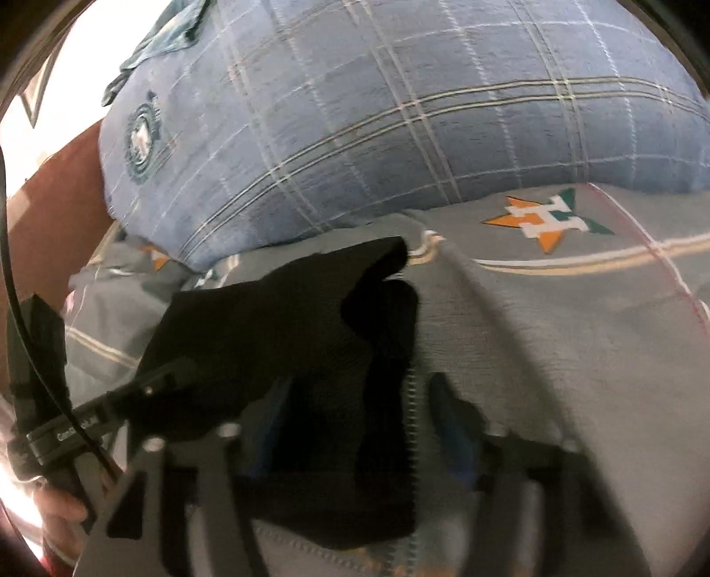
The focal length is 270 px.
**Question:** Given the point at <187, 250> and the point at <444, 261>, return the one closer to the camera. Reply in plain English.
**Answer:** It's the point at <444, 261>.

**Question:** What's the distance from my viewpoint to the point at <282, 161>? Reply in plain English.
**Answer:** Its depth is about 263 millimetres.

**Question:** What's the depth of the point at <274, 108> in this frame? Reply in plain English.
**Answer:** Approximately 229 millimetres.

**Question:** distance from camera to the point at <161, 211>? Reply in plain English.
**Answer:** That's 347 millimetres.

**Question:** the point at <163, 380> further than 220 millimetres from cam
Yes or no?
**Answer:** No

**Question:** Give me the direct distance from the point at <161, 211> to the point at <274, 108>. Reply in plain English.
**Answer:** Looks like 274 millimetres.

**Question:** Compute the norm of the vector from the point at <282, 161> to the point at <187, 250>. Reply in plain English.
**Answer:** Around 242 millimetres, point to point.

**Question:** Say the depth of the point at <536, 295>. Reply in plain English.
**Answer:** It's 136 millimetres away.

